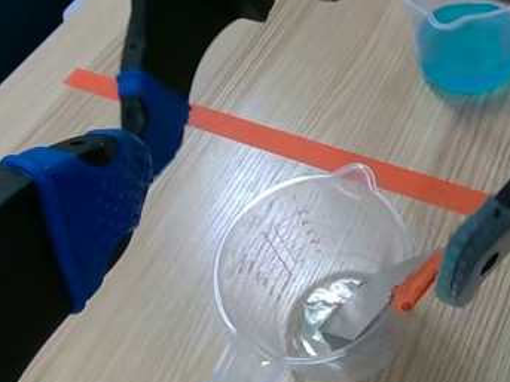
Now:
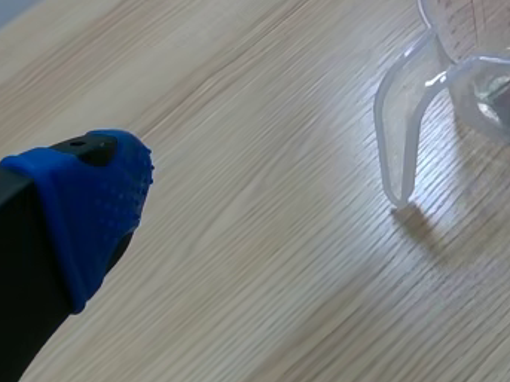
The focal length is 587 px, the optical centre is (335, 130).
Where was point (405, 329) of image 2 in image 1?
out of view
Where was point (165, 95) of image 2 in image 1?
out of view
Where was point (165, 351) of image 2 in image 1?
out of view
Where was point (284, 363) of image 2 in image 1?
out of view
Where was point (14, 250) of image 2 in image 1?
on the gripper
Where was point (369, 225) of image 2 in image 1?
out of view
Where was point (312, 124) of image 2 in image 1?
out of view
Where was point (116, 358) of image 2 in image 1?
out of view
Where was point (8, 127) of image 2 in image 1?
out of view
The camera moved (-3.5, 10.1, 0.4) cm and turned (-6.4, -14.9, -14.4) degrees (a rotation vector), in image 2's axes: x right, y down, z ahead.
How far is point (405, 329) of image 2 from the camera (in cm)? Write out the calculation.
Same point in image 1: out of view, so can't triangulate
Depth by eye ≈ 27.5 cm
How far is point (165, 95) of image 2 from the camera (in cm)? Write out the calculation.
Same point in image 1: out of view, so can't triangulate
Depth by eye ≈ 40.8 cm
